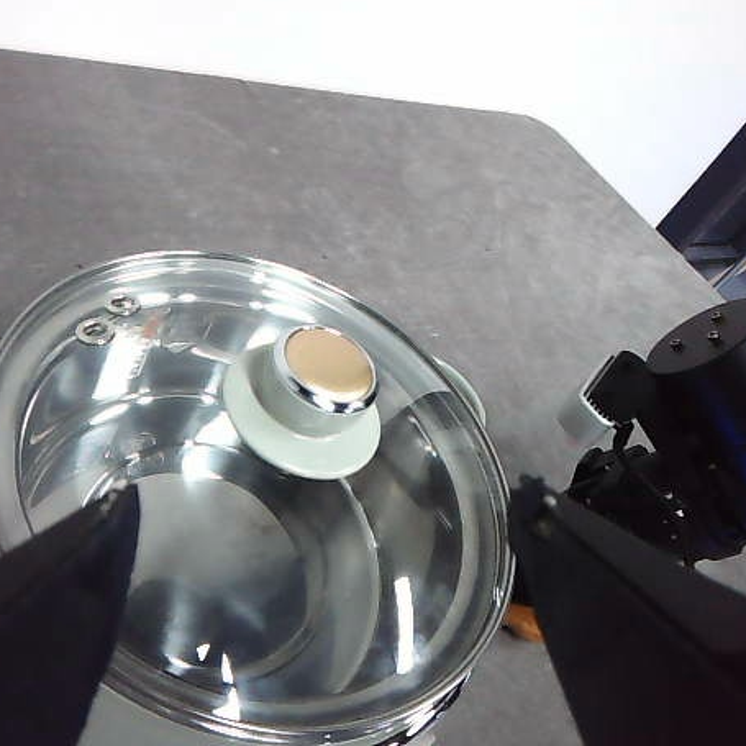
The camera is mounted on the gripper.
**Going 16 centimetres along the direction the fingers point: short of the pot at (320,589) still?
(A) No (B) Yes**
(B) Yes

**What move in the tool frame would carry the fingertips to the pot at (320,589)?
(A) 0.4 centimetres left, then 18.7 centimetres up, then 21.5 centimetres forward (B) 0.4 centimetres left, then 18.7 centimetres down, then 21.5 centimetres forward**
(B) 0.4 centimetres left, then 18.7 centimetres down, then 21.5 centimetres forward

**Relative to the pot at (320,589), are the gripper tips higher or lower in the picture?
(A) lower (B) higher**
(B) higher

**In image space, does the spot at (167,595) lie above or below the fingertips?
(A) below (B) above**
(A) below

